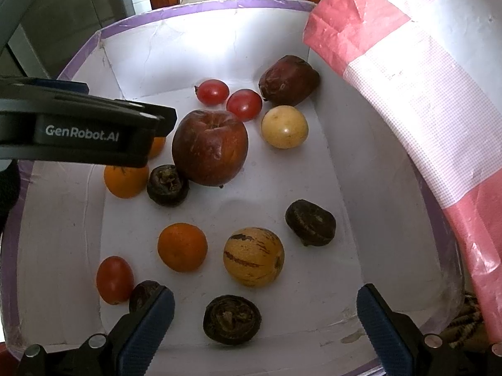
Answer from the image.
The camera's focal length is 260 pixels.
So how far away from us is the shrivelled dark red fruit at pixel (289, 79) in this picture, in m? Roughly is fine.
0.23 m

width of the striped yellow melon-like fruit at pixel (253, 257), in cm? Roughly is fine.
4 cm

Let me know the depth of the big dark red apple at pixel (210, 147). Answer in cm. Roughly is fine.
19 cm

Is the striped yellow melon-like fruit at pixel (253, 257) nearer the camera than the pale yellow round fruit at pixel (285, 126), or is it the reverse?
the striped yellow melon-like fruit

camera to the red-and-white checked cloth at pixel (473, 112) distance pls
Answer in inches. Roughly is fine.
2 in

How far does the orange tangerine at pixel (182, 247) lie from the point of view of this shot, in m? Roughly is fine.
0.18 m

